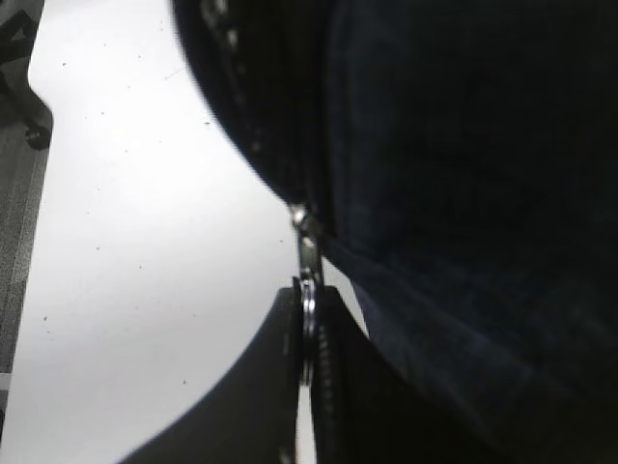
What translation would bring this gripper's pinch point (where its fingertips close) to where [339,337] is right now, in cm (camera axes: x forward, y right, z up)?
(-3.1, 0.6, 0.2)

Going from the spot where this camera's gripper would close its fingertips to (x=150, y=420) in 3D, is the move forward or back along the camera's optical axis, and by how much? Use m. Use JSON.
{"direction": "forward", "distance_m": 0.040}

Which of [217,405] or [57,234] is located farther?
[57,234]

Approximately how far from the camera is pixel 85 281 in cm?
20.1

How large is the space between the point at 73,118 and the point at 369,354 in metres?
0.247

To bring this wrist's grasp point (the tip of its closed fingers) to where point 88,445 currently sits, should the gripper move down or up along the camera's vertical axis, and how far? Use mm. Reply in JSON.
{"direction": "down", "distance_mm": 52}

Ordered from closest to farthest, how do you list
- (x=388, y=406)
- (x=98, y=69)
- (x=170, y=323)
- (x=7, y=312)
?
(x=388, y=406) < (x=170, y=323) < (x=98, y=69) < (x=7, y=312)

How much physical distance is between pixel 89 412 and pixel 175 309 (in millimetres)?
44

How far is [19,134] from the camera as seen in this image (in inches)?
66.25

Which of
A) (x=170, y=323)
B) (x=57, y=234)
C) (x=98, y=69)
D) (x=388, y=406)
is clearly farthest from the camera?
(x=98, y=69)

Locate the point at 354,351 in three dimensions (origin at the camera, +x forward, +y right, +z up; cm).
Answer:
(8.6, 0.8, -2.5)

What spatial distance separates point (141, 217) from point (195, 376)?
0.082 meters

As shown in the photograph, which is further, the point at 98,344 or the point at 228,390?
the point at 98,344

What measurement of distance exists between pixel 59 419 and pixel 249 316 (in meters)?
0.074

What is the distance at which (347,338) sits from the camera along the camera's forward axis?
0.090m

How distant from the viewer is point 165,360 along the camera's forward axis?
173 mm

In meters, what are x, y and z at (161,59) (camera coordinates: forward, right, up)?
(0.286, -0.090, 0.093)

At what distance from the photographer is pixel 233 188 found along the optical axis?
8.42 inches

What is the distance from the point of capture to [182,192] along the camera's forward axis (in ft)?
0.719

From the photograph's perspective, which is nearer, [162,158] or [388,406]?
[388,406]

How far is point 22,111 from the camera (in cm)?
175.3

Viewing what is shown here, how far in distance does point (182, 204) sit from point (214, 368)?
80 millimetres

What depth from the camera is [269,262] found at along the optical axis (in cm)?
18.8

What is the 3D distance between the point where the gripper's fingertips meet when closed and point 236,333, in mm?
61

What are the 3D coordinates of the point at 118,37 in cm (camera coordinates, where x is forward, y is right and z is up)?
(31.3, -12.6, 11.6)

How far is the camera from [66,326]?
0.190m

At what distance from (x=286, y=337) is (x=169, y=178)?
155 mm
